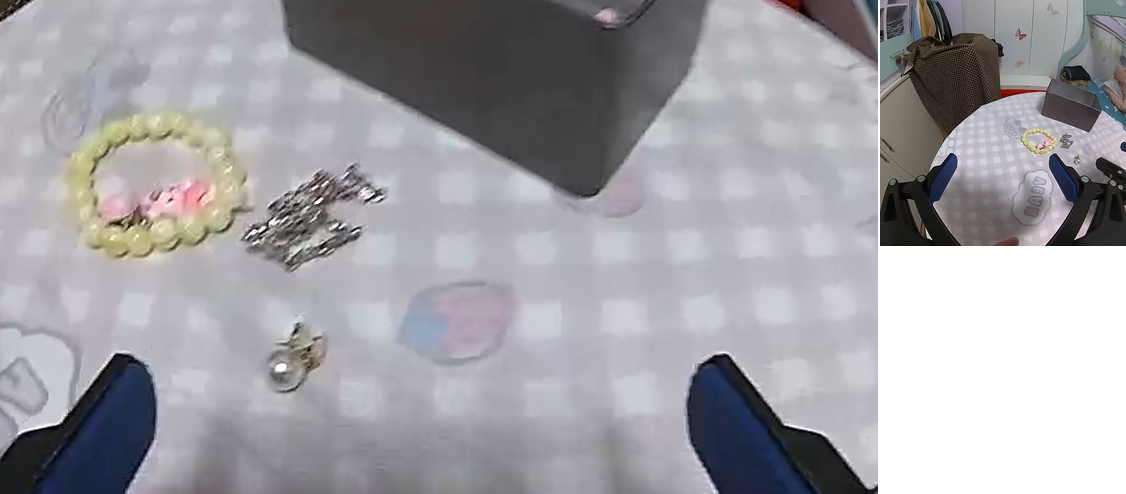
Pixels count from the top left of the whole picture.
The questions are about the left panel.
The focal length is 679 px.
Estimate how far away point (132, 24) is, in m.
0.293
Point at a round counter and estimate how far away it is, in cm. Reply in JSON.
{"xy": [806, 294], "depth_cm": 18.4}
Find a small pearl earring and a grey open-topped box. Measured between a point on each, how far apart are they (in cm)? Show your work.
Small pearl earring: pixel (296, 361), depth: about 18.0 cm
Grey open-topped box: pixel (498, 9), depth: about 18.5 cm
Difference in the image plane: about 11.3 cm
Depth difference = 18.5 - 18.0 = 0.5 cm
Total distance = sqrt(difference in the image plane^2 + depth difference^2) = sqrt(11.3^2 + 0.5^2) = 11.3 cm
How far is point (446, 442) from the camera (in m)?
0.164
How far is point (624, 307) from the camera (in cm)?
18.7
